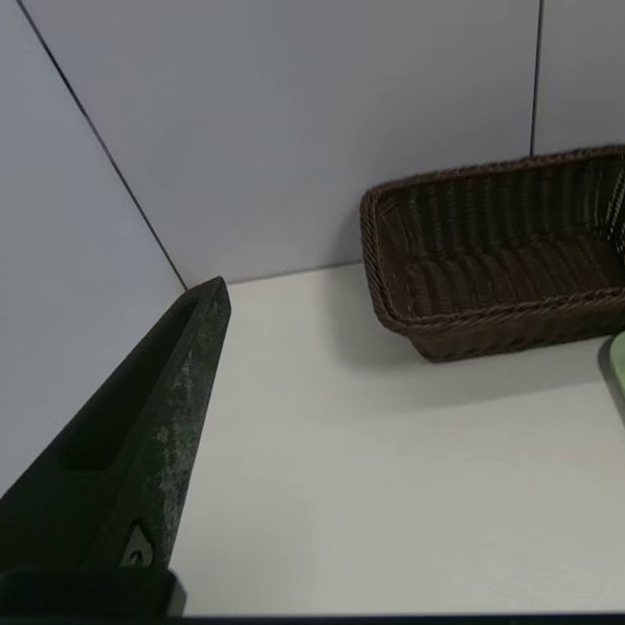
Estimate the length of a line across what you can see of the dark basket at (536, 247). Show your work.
True span ~ 19.1 cm
Opposite edges: (527, 156), (558, 344)
Span in pixels = sqrt((558 - 527)**2 + (344 - 156)**2) = 191 px
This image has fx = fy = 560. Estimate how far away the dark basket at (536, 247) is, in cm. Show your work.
Distance = focal length * true span / span in pixels = 560 * 19.1 / 191 = 56.0 cm
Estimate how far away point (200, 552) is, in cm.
45.1
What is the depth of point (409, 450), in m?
0.49
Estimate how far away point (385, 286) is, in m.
0.49
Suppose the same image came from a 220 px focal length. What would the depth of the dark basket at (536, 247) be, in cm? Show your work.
Distance = focal length * true span / span in pixels = 220 * 19.1 / 191 = 22.0 cm
